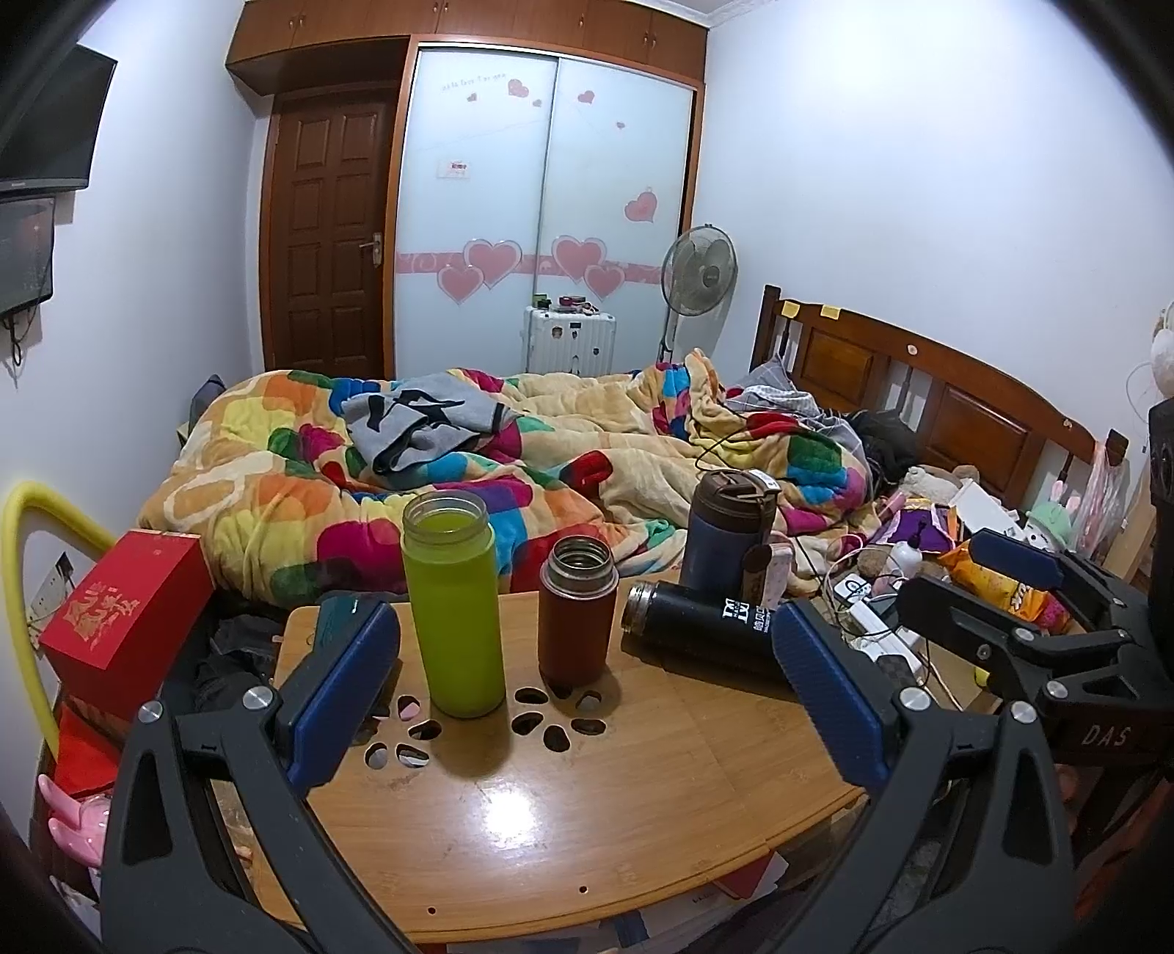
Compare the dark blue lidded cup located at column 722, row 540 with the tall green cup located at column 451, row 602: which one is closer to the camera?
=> the tall green cup
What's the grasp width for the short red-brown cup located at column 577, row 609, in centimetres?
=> about 5.8 cm
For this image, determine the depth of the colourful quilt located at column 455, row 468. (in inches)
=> about 30.7 in
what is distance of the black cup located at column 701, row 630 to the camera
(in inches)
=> about 14.8 in
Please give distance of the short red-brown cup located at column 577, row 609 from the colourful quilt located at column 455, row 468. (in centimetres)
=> about 52.5 cm
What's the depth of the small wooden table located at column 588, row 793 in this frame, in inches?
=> about 10.6 in
